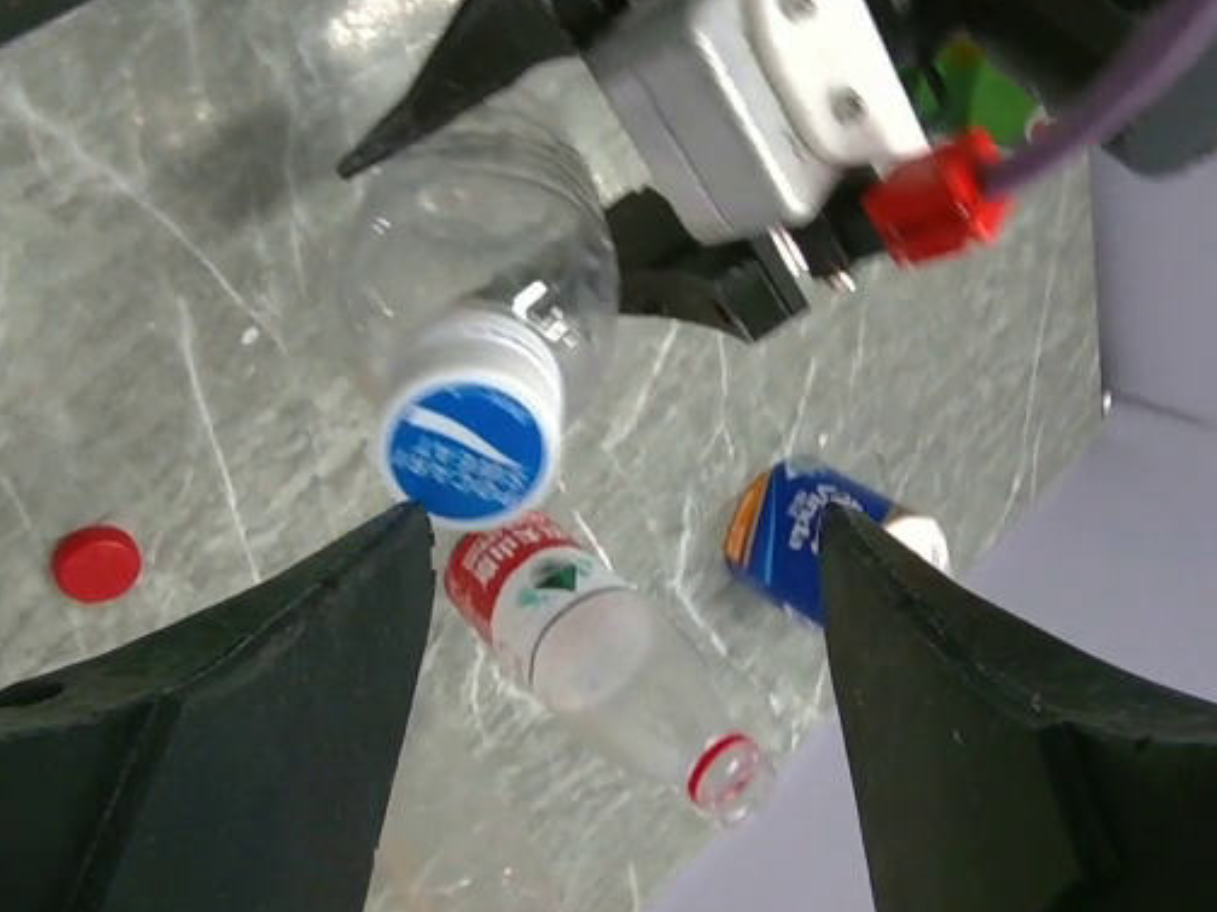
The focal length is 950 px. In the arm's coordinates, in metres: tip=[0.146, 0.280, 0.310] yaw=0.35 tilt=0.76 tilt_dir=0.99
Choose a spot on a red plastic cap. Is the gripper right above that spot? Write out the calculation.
Red plastic cap: at (930, 211)
Where the gripper would land: (174, 188)
Gap right in the image ≈ 0.060 m
Gap up in the image ≈ 0.042 m (measured in the arm's xy plane; from this camera angle, the point appears below the landing spot)
Image right, in the arm's axes = (cos(yaw), sin(yaw)) = (cos(0.35), sin(0.35)) = (0.939, 0.343)
Image up, in the arm's axes = (-sin(yaw), cos(yaw)) = (-0.343, 0.939)
Move = gap right · image right + gap up · image up = 0.060 · (0.939, 0.343) + 0.042 · (-0.343, 0.939) = (0.042, 0.060) m
Goal = tip + move = (0.146, 0.280) + (0.042, 0.060) = (0.188, 0.340) m
Length of the move = √(0.042² + 0.060²) = 0.073 m
Lined up (within 0.02 m)? 0.073 ≥ 0.02, so no
